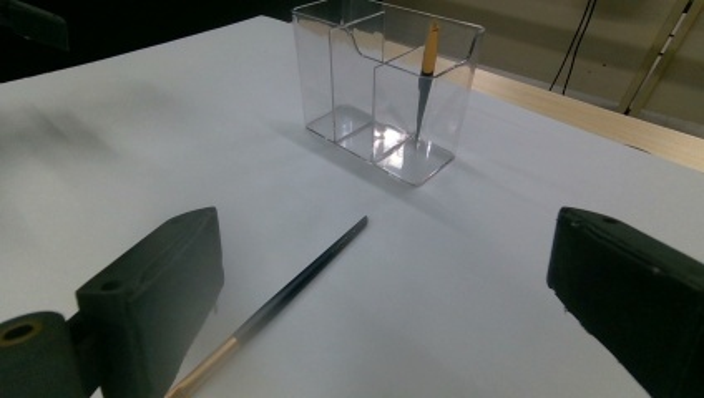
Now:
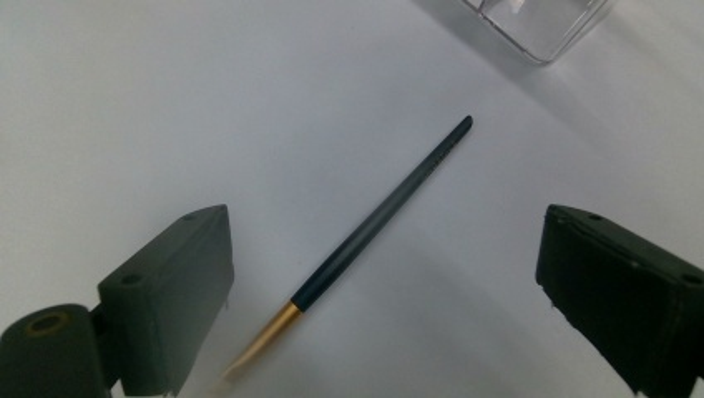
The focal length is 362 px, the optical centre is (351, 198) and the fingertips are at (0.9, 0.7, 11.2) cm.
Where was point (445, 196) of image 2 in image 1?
[352, 263]
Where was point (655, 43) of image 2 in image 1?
[486, 172]
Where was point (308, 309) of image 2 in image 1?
[245, 342]
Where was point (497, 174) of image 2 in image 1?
[388, 249]
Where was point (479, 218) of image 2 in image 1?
[377, 276]
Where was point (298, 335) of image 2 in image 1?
[237, 363]
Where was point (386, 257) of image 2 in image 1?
[310, 303]
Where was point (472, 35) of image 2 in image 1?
[368, 175]
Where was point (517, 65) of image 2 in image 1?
[398, 188]
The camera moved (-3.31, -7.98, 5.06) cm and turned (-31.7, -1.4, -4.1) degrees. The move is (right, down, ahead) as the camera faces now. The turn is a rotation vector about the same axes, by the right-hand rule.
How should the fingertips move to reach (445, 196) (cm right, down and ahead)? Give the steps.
In image 1: (352, 263)
Lens distortion: small
With the camera's turn undone = (352, 263) rotated by (31.7, 1.4, 4.1) degrees = (364, 56)
Disparity in y = 56 - 196 = -140 px
Pixels from centre = 56 - 198 = -142 px
Depth = (focal length * move down - pixels from centre * move ahead) / disparity = (362 * (-7.98) - (-142) * 5.06) / (-140) = (-2888.76 - (-718.52)) / (-140) = -2170.24 / (-140) = 15.5 cm
Right of the camera = (x - centre x) * depth / focal length = (445 - 351) * 15.5 / 362 = 4.0 cm
Down from the camera = (y - centre y) * depth / focal length = (196 - 198) * 15.5 / 362 = -0.1 cm
Offset = (right, down, depth) - fingertips = (4.0, -0.1, 15.5) - (0.9, 0.7, 11.2) = (3.1, -0.8, 4.3) cm
Is that point where the fingertips would close? no
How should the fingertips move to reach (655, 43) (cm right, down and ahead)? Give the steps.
In image 1: (486, 172)
Lens distortion: small
With the camera's turn undone = (486, 172) rotated by (31.7, 1.4, 4.1) degrees = (538, -51)
Disparity in x = 538 - 655 = -117 px
Pixels from centre = 538 - 351 = 187 px
Depth = (focal length * move right - pixels from centre * move ahead) / disparity = (362 * (-3.31) - 187 * 5.06) / (-117) = (-1198.22 - 946.22) / (-117) = -2144.44 / (-117) = 18.3 cm
Right of the camera = (x - centre x) * depth / focal length = (655 - 351) * 18.3 / 362 = 15.4 cm
Down from the camera = (y - centre y) * depth / focal length = (43 - 198) * 18.3 / 362 = -7.8 cm
Offset = (right, down, depth) - fingertips = (15.4, -7.8, 18.3) - (0.9, 0.7, 11.2) = (14.5, -8.5, 7.1) cm
Is that point where the fingertips would close? no
